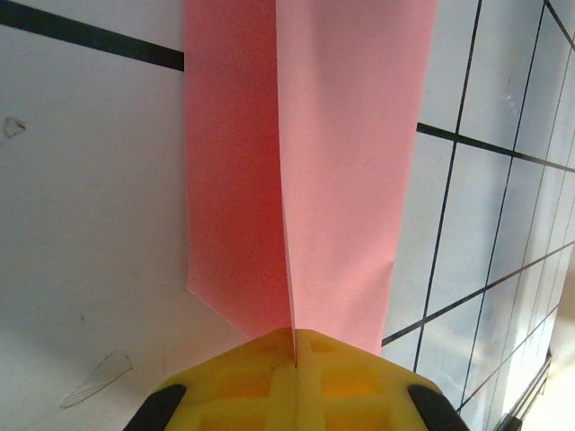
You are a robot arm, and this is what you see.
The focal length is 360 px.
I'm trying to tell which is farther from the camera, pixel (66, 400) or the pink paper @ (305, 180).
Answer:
The pink paper @ (305, 180)
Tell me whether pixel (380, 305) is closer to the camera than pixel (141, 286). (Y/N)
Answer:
N
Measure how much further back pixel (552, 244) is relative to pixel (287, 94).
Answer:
32.2 cm
